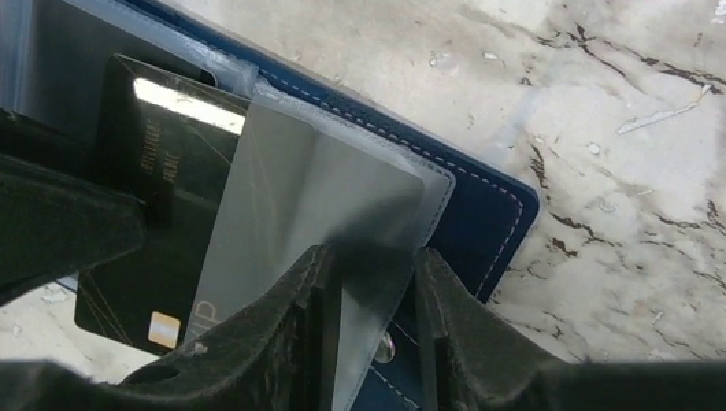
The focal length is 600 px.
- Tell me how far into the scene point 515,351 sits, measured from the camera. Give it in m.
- 0.081 m
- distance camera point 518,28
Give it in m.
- 0.126 m
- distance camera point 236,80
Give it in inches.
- 5.9 in
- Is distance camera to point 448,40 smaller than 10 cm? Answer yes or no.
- no
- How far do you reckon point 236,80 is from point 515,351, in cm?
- 10.0 cm
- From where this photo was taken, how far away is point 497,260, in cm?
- 14.6 cm
